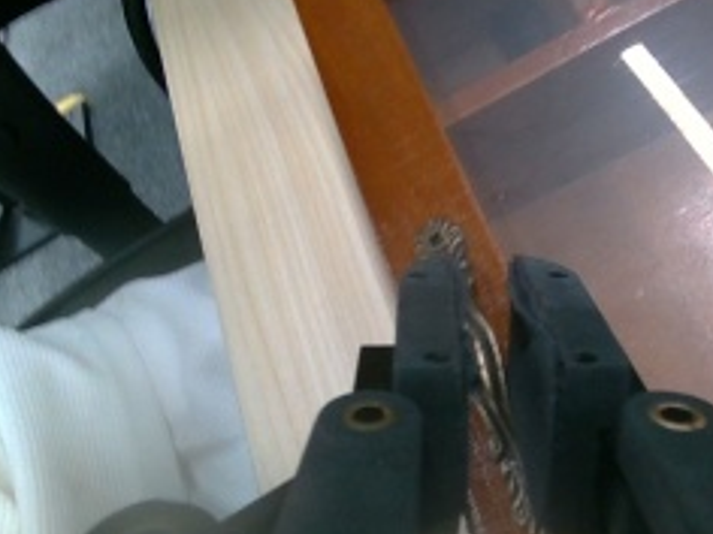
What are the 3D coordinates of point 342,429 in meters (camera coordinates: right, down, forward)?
(-0.001, 0.017, 0.069)

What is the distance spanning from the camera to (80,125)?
157.6cm

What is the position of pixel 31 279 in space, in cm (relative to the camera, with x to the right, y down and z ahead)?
(-69.6, 2.7, 149.6)

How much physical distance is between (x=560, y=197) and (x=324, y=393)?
8.9 centimetres

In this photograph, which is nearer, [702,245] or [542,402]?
[542,402]

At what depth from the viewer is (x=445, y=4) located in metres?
0.224

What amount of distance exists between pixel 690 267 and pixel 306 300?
0.371 ft

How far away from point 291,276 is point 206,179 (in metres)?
0.060

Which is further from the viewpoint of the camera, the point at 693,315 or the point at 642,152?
the point at 642,152

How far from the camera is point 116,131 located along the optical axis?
1530mm

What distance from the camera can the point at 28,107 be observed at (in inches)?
16.11

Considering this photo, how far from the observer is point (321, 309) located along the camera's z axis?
20.7 cm

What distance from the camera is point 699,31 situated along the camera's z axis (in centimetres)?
18.1

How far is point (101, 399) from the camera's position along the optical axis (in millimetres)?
284

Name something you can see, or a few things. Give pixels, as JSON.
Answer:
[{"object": "small metal clasp", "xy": [436, 236]}]

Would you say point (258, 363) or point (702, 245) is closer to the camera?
point (702, 245)

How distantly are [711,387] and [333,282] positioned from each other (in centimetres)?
11.3

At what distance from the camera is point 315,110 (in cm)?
24.1
